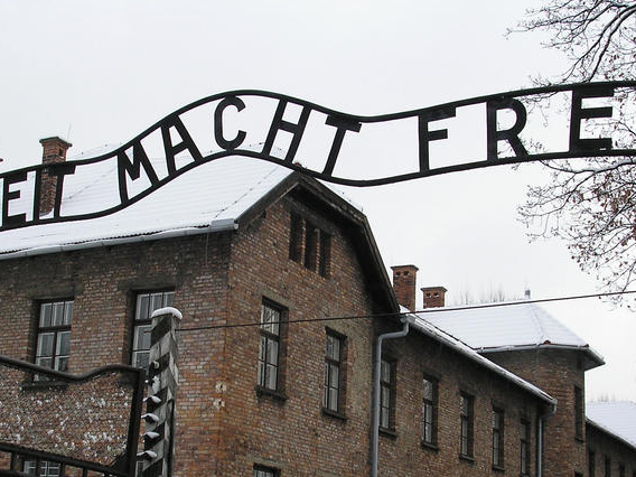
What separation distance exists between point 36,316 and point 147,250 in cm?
278

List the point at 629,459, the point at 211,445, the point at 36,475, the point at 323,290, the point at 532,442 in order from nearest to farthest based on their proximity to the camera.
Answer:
the point at 36,475, the point at 211,445, the point at 323,290, the point at 532,442, the point at 629,459

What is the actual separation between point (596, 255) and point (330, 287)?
7433 mm

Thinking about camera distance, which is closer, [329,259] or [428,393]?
[329,259]

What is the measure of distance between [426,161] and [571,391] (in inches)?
1182

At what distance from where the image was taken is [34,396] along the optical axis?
6.16 metres

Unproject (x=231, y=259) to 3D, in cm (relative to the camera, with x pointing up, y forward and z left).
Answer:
(-35, 1779, 147)

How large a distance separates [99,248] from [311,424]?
5.22 metres

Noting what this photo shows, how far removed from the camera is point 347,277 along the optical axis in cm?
2194

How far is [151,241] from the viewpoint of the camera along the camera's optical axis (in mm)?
18492

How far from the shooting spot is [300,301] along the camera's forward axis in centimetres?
2002

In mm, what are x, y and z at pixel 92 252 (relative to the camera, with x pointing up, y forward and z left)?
(-254, 19197, 4143)

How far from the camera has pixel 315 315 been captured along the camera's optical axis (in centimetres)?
2048

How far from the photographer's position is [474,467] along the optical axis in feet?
92.2

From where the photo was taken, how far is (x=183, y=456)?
1709 cm

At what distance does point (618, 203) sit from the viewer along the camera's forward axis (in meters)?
14.6

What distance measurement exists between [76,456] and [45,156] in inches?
702

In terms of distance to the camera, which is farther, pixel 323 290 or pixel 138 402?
pixel 323 290

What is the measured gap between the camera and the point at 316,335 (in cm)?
2045

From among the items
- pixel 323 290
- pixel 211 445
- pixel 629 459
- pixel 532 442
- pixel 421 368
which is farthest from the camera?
pixel 629 459

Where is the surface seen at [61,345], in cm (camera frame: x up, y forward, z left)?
(-197, 1919, 474)

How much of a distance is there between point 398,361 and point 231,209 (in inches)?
296

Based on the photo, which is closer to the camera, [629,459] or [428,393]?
[428,393]
